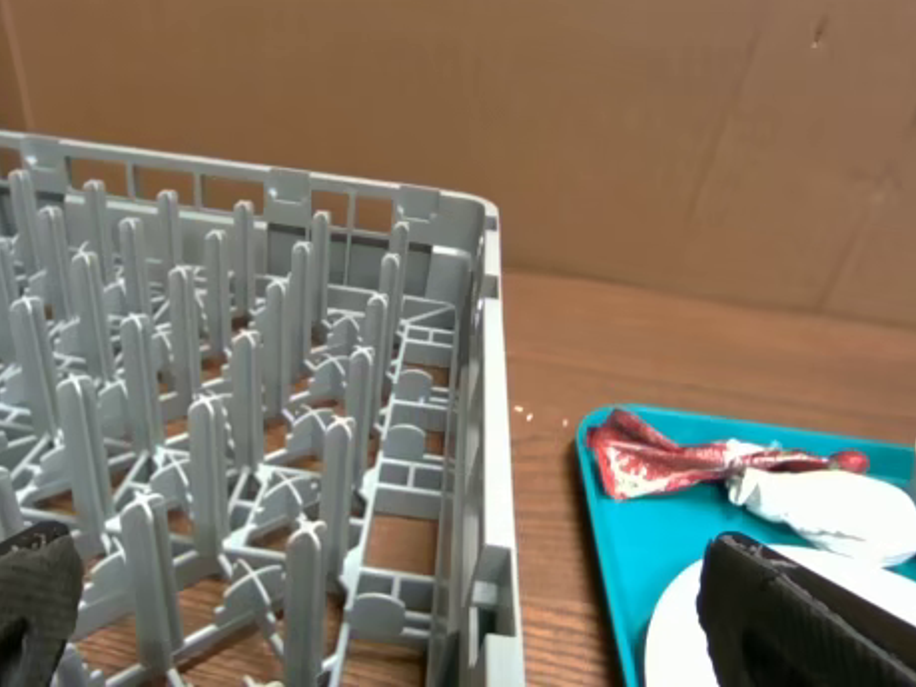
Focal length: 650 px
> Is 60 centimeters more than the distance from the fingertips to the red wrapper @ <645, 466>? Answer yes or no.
yes
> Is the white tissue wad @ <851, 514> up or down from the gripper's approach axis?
You'd move down.
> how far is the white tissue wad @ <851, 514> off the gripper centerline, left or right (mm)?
About 226 millimeters right.
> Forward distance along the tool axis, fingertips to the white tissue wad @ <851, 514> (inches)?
6.9 inches in the pointing direction.
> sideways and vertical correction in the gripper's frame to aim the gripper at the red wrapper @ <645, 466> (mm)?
It's 139 millimeters right and 152 millimeters down.
